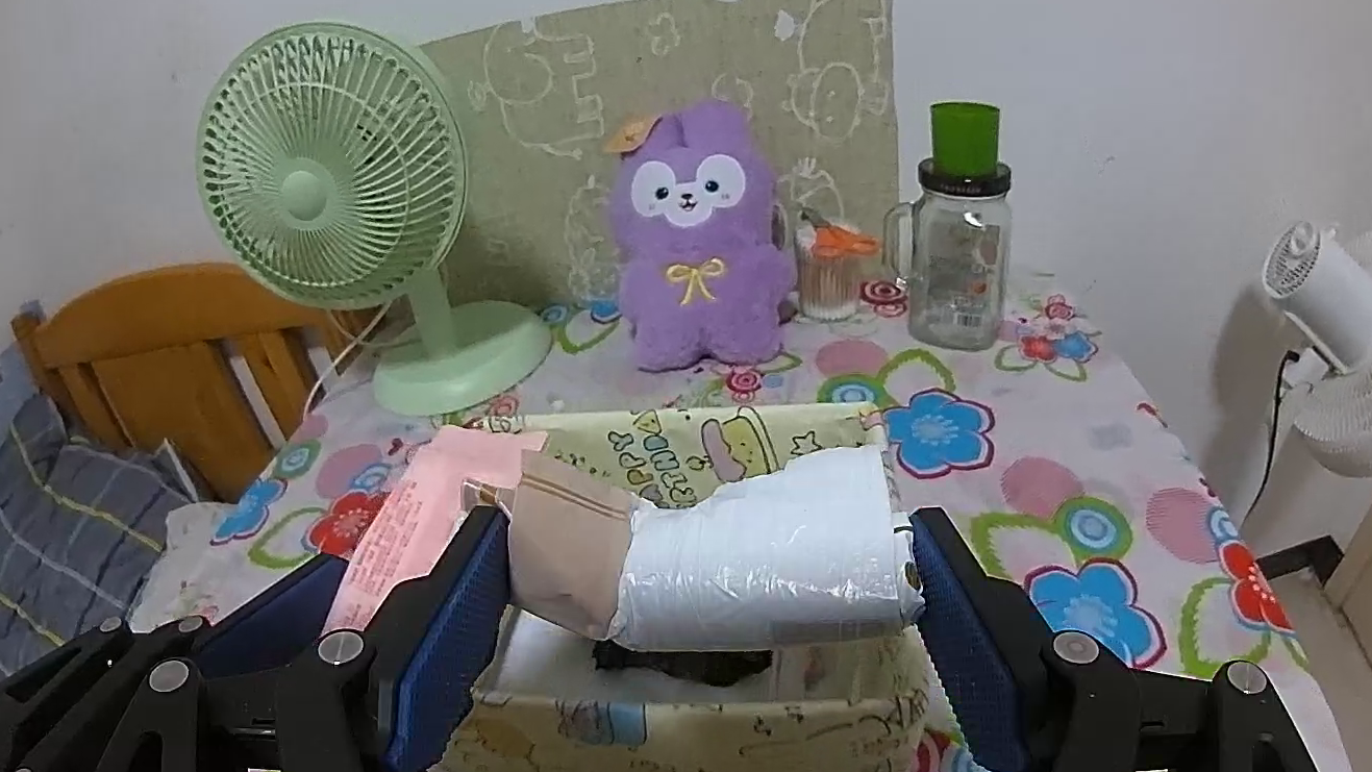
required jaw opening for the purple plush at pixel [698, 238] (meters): 0.12
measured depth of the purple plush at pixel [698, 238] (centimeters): 48
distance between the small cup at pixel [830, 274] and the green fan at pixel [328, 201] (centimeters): 39
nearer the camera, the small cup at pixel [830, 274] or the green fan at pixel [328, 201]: green fan
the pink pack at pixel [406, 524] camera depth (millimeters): 146
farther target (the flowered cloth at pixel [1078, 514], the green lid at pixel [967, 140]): green lid
